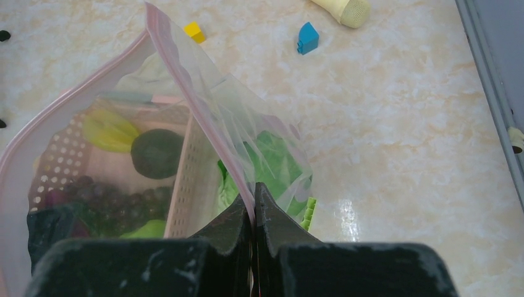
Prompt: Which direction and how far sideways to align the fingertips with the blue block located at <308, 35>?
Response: Right 7.8 centimeters

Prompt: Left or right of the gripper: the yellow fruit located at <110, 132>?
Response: Left

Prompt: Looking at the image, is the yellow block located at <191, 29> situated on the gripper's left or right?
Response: Left

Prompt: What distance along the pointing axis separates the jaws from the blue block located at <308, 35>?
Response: 32.9 centimeters

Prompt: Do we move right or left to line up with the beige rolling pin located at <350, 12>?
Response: Right

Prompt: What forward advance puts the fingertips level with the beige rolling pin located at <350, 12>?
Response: 35.2 centimeters

